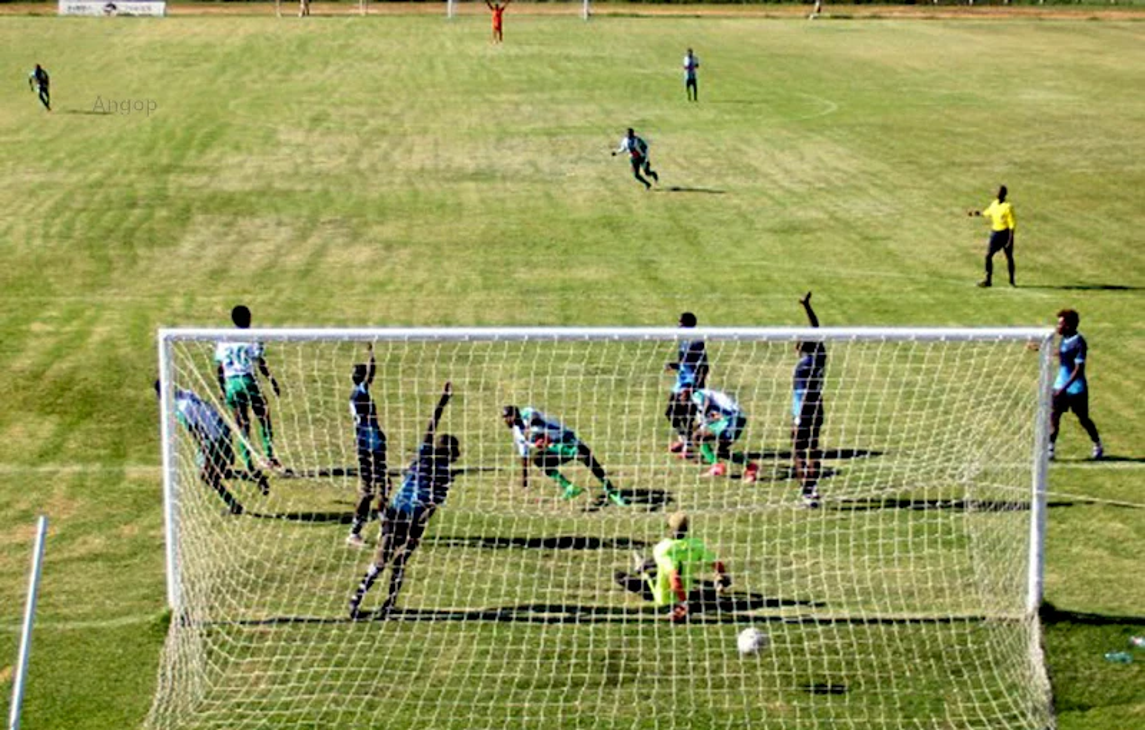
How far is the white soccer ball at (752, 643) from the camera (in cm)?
1596.1
